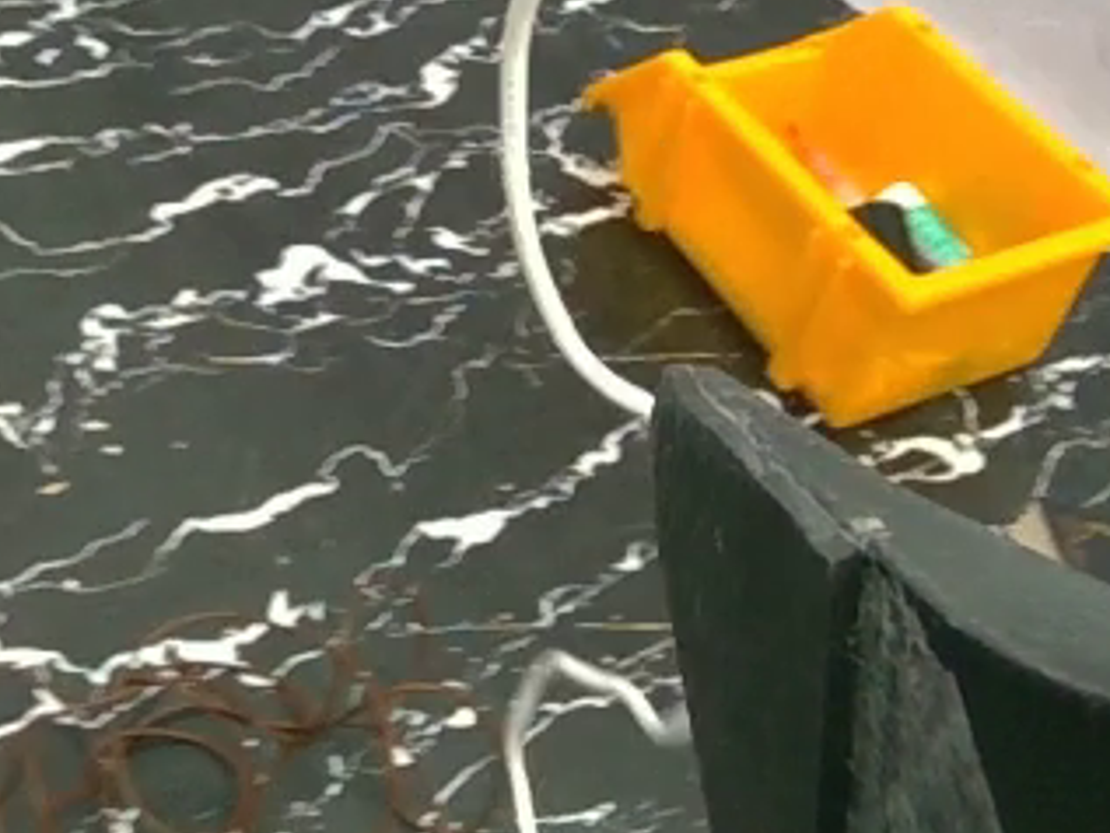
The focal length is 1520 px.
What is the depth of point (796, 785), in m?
0.102
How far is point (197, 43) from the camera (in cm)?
67.2
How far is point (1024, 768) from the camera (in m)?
0.069
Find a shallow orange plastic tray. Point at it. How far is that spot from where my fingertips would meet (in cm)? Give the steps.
Where the fingertips would meet: pixel (272, 398), depth ≈ 14.9 cm
Shallow orange plastic tray: pixel (880, 334), depth ≈ 50.6 cm
Forward = object depth - fingertip depth = 50.6 - 14.9 = 35.7 cm
Right of the fingertips ≈ 18.4 cm
Down from the fingertips ≈ 2.1 cm
Total distance = √(forward² + right² + down²) = √(35.7² + 18.4² + 2.1²) = 40.2 cm
